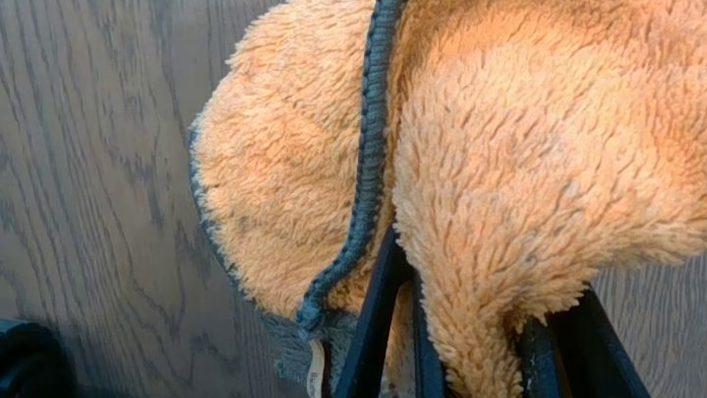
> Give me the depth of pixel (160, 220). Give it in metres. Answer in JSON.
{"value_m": 0.507}
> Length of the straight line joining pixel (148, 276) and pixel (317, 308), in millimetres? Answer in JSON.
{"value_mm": 422}
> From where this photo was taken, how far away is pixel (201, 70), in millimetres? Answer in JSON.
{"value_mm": 475}
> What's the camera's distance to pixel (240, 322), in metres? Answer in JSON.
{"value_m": 0.519}
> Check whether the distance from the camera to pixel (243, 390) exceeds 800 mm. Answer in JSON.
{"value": false}
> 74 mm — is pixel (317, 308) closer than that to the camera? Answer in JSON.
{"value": false}
